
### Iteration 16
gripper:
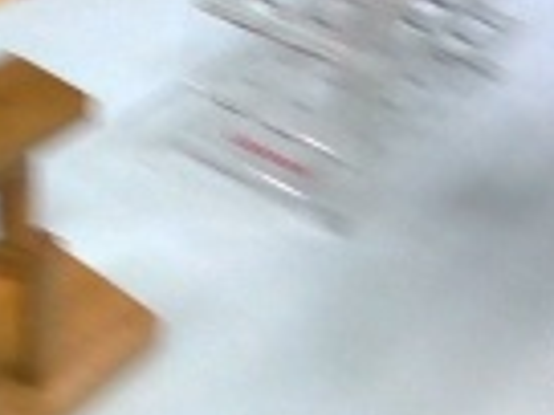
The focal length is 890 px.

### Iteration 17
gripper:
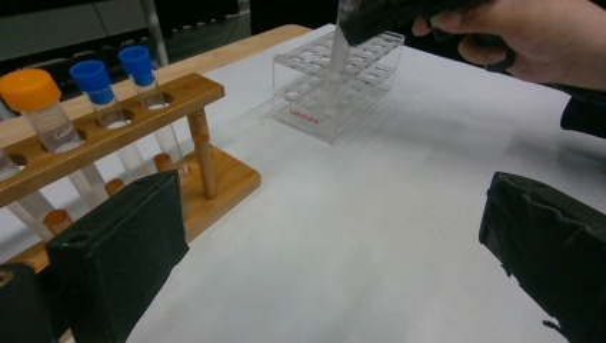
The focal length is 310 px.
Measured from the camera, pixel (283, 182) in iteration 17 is 28.2 centimeters away.
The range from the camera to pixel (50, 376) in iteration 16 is 26.0 centimeters.
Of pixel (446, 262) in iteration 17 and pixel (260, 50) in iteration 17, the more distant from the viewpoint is pixel (260, 50) in iteration 17.
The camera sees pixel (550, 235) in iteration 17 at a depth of 6.7 centimeters.
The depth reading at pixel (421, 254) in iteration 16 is 35.5 centimeters.
